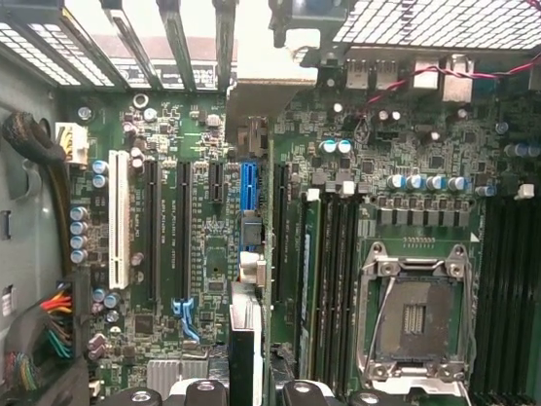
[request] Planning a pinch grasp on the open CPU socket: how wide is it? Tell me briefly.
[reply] roughly 0.079 m
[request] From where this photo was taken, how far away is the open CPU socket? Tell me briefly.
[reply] 0.259 m or so.
